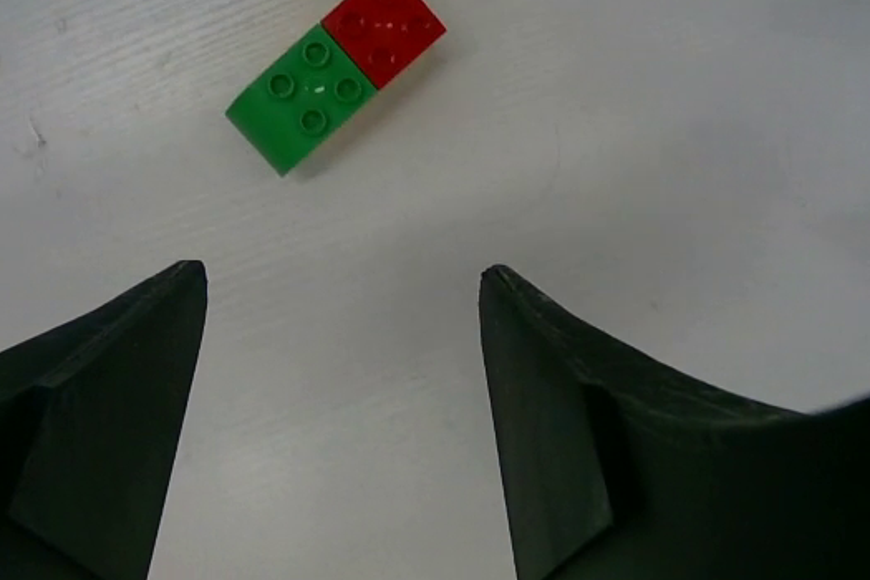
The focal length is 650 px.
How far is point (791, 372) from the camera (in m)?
0.28
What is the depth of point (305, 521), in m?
0.28
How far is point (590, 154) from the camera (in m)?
0.27
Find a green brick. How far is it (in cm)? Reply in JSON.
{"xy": [299, 101], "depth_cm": 22.2}
